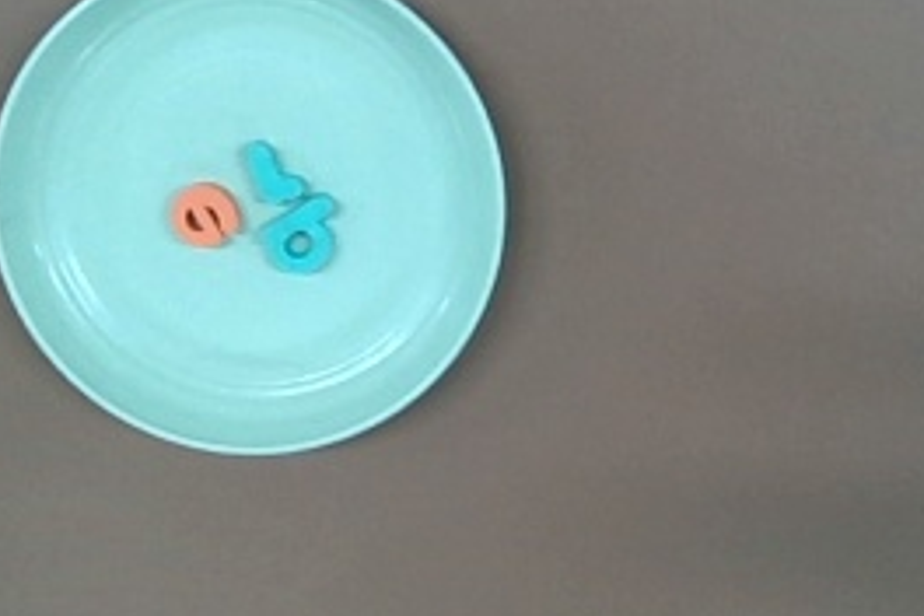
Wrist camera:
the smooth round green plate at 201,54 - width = 0.197 meters
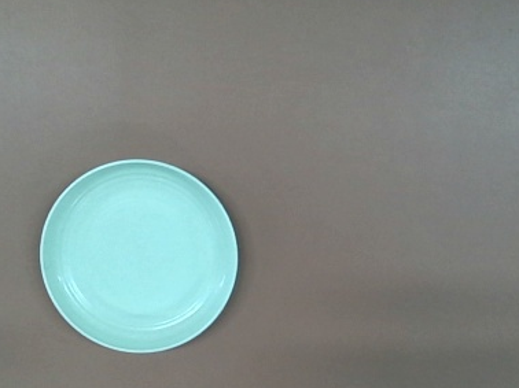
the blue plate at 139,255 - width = 0.198 meters
